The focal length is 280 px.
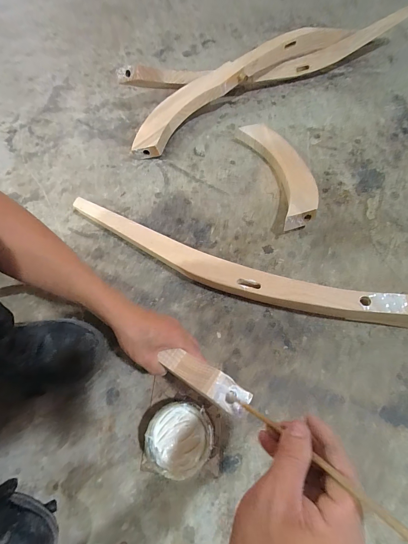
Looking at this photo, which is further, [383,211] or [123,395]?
[383,211]

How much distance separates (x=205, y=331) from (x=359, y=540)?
31.2 centimetres

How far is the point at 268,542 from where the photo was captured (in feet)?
0.549

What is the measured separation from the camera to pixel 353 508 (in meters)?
0.168

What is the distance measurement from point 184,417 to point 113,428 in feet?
0.363

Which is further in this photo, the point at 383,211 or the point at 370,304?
the point at 383,211

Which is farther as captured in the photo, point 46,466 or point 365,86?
point 365,86

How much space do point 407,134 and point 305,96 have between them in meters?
0.273

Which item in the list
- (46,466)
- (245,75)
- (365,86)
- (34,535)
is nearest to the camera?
(34,535)

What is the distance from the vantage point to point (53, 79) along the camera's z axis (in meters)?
0.893

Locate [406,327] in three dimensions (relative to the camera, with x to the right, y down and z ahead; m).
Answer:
(0.323, 0.089, 0.440)

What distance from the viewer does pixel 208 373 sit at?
12.07 inches

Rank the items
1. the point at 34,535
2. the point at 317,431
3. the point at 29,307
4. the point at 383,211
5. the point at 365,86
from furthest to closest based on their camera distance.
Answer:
the point at 365,86, the point at 383,211, the point at 29,307, the point at 34,535, the point at 317,431

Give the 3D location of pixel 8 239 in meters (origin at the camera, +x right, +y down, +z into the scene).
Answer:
(-0.209, -0.035, 0.295)

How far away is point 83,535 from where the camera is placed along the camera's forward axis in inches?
13.43

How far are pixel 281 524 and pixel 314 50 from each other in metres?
0.964

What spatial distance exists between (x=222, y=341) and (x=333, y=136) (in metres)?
0.571

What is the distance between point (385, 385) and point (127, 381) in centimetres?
38.6

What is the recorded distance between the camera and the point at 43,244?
31.1cm

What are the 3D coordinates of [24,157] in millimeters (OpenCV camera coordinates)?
(-452, -290, 697)

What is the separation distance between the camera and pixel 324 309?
41.1 cm

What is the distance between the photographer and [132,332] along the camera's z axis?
13.23 inches

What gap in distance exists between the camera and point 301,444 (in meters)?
0.200
